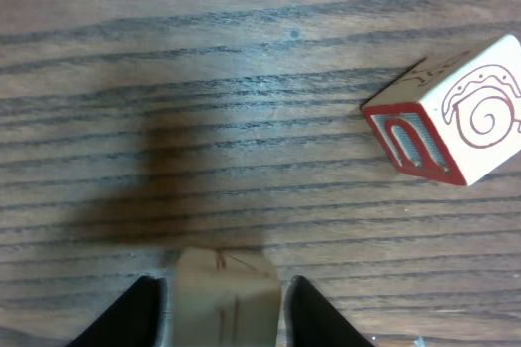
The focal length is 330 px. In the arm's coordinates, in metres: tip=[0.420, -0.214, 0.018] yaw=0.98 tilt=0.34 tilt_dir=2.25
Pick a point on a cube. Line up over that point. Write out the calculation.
Cube: at (449, 116)
Where the gripper would land: (211, 294)
Error right in the image ≈ 0.062 m
Error up in the image ≈ 0.053 m
Image right, in the arm's axes = (cos(yaw), sin(yaw)) = (cos(0.98), sin(0.98)) = (0.557, 0.830)
Image up, in the arm's axes = (-sin(yaw), cos(yaw)) = (-0.830, 0.557)
Move = error right · image right + error up · image up = 0.062 · (0.557, 0.830) + 0.053 · (-0.830, 0.557) = (-0.009, 0.081) m
Target = tip + move = (0.420, -0.214) + (-0.009, 0.081) = (0.411, -0.133) m
Length of the move = √((-0.009)² + 0.081²) = 0.081 m
Lined up before moving (within 0.02 m)? 0.081 ≥ 0.02, so no
